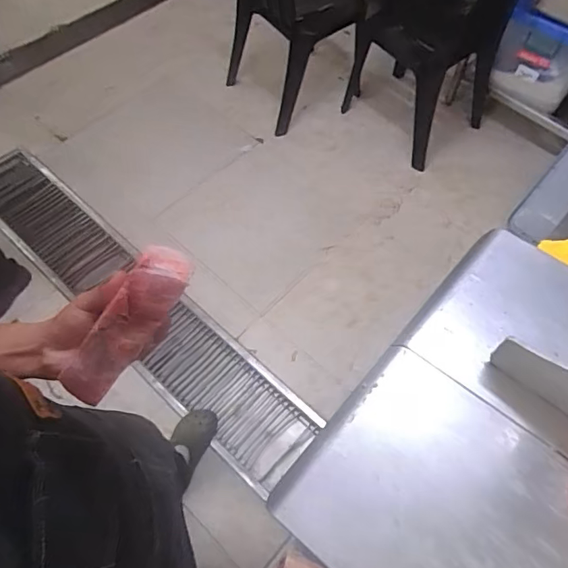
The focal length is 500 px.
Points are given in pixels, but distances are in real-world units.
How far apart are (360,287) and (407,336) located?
58.74 inches

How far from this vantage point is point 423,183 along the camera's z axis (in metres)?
2.31

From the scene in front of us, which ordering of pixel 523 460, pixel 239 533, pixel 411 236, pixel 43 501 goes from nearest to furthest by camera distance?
pixel 43 501 < pixel 523 460 < pixel 239 533 < pixel 411 236

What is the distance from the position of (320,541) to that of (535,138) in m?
2.68

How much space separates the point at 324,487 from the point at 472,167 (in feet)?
7.32

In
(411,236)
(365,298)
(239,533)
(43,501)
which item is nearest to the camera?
(43,501)

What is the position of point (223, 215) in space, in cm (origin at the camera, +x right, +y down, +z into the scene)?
(-27.3, -30.9, 224.1)

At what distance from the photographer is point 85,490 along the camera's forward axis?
1.351 ft

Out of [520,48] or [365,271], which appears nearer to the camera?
[365,271]

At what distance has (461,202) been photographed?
2279mm

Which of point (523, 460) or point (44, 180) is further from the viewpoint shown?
point (44, 180)

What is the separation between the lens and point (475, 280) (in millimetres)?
508

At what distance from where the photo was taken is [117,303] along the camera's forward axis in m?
0.34

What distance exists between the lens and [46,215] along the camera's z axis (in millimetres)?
2269

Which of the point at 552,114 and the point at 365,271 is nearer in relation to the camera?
the point at 365,271

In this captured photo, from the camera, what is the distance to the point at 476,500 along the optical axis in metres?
0.39

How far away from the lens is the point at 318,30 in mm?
2160

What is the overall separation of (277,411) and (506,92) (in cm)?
188.9

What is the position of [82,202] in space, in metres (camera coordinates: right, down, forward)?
(-0.895, -0.361, 2.205)

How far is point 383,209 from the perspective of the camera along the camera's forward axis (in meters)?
2.25

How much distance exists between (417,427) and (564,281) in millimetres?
232

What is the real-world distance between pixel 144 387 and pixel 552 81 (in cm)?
215.2

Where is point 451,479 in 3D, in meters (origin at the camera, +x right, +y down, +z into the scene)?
(0.136, 0.159, 0.404)
